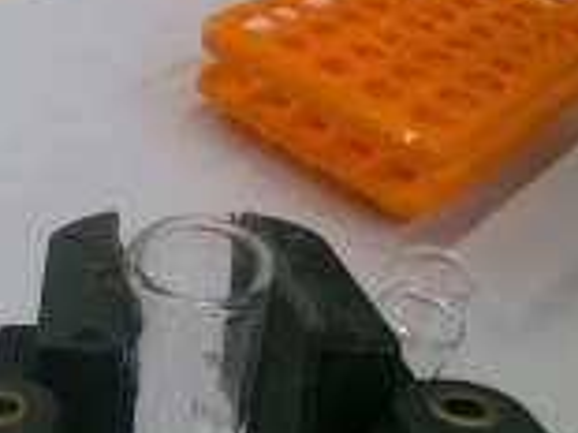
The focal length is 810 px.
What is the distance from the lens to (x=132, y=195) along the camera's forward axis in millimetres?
335

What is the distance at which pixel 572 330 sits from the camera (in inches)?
13.15

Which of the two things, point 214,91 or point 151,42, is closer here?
point 214,91

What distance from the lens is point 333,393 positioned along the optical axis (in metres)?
0.080

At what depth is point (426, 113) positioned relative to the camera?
34.8 centimetres

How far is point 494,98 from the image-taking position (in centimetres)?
36.3

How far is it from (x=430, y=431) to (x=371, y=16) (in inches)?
13.63

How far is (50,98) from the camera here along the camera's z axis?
378mm

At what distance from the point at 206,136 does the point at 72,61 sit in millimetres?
87

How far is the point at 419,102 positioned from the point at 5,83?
0.189 m

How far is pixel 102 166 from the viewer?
34.6 centimetres

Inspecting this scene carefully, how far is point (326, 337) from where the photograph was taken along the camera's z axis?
0.263ft

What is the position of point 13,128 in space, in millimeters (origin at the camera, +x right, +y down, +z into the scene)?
(-123, -40, 352)

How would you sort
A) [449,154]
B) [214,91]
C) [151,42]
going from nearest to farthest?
[449,154]
[214,91]
[151,42]

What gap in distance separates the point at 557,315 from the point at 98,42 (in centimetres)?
25.7

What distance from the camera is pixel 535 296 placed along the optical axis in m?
0.345

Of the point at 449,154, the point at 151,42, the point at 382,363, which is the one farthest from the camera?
the point at 151,42

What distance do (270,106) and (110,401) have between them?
301 mm

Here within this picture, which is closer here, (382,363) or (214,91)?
(382,363)

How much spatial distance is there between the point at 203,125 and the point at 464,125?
117mm

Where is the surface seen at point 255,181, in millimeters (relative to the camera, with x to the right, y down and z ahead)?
(-16, -15, 363)

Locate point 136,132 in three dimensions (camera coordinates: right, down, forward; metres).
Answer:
(-0.071, -0.039, 0.372)

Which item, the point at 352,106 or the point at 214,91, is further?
the point at 214,91
